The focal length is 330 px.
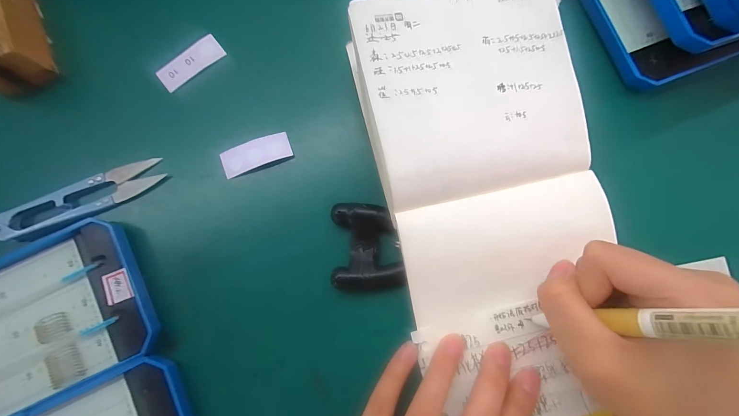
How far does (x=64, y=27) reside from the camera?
0.752ft

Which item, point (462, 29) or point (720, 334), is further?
point (462, 29)

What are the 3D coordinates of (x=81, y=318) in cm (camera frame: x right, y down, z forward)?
(-17.1, 6.5, 19.5)

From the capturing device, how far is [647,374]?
0.451 ft

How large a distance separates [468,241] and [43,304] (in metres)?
0.26

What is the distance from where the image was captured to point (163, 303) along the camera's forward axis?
200 millimetres

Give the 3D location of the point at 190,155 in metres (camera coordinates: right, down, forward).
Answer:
(-0.119, -0.035, 0.218)

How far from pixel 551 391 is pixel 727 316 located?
0.310ft

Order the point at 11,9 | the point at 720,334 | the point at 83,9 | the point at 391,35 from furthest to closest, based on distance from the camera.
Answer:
the point at 83,9 → the point at 11,9 → the point at 391,35 → the point at 720,334

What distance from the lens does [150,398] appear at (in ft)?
0.62

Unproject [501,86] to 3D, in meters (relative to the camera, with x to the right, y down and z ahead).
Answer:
(0.075, -0.069, 0.184)

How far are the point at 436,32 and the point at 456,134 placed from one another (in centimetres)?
5.9

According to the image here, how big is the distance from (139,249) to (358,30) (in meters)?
0.18

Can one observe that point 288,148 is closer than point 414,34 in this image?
No

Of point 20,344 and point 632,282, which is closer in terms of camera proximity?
point 632,282

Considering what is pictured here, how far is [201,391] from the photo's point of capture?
0.20m

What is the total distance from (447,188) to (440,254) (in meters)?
0.04

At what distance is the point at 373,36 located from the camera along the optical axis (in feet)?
0.57

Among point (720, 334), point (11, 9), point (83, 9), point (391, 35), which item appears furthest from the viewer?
point (83, 9)

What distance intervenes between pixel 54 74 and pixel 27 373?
0.19 meters

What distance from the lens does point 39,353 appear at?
0.19m

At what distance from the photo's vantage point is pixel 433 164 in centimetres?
17.5

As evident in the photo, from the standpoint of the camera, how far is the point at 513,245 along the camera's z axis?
188 millimetres
